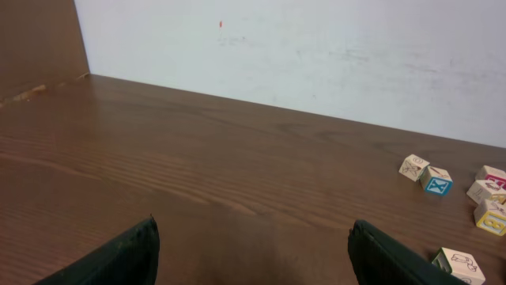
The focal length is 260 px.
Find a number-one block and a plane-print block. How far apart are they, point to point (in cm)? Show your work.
Number-one block: at (436, 180), depth: about 38.9 cm
Plane-print block: at (413, 165), depth: about 41.5 cm
Offset in the image plane: about 2.8 cm
Depth offset = 41.5 - 38.9 = 2.6 cm
Total distance = sqrt(offset in the image plane^2 + depth offset^2) = sqrt(2.8^2 + 2.6^2) = 3.8 cm
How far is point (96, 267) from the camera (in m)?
0.060
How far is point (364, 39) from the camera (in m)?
0.511
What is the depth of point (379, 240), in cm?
7.6
